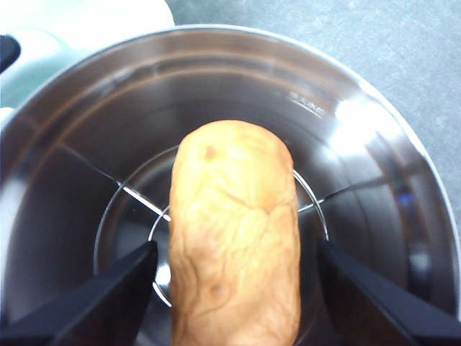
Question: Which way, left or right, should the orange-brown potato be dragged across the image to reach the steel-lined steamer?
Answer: right

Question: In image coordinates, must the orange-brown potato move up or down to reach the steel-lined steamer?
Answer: up

